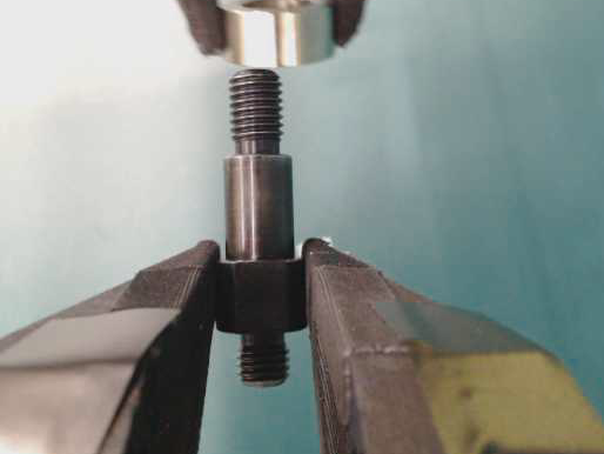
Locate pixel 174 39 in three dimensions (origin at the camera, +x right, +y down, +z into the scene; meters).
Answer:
(-0.048, -0.070, 0.285)

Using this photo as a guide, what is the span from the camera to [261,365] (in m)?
0.16

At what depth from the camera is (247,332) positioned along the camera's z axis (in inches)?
6.07

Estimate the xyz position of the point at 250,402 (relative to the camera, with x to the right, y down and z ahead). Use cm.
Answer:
(-1.5, 5.1, 22.3)

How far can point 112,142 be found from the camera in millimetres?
267

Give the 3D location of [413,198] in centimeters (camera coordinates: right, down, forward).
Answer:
(3.6, -0.9, 24.8)

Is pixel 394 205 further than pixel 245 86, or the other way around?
pixel 394 205

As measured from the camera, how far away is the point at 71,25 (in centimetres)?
29.3

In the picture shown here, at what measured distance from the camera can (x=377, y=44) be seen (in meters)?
0.28

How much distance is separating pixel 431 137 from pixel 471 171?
0.71 inches

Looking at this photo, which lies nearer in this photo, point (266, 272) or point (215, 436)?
point (266, 272)

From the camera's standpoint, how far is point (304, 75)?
27.3cm

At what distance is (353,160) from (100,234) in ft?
0.29

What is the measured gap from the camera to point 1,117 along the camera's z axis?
0.28m

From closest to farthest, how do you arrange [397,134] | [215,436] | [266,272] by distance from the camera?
[266,272]
[215,436]
[397,134]

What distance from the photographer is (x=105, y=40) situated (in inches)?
11.34

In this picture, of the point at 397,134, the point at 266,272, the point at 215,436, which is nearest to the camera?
the point at 266,272

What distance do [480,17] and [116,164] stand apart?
0.457 feet

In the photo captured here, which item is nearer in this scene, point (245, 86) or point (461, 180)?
point (245, 86)

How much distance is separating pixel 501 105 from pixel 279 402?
0.12 metres

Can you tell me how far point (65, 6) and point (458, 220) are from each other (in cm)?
17.4

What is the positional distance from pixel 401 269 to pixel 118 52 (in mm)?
136

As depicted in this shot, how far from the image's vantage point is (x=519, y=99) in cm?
26.1
